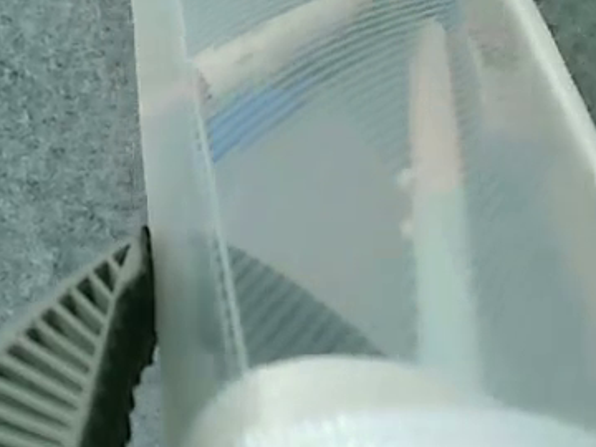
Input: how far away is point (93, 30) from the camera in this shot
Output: 239 millimeters.
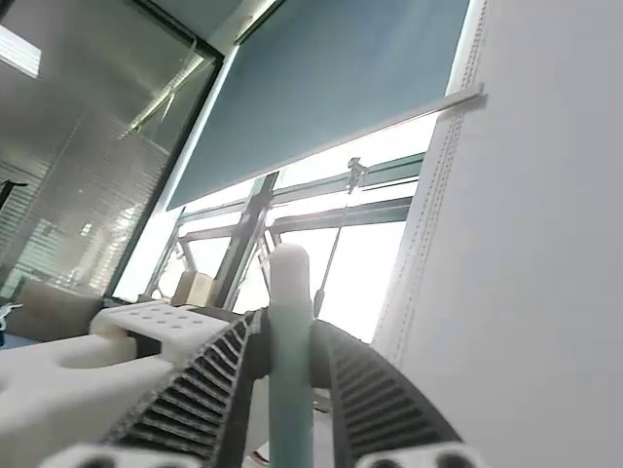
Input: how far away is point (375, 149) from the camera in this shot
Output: 1274 millimeters.
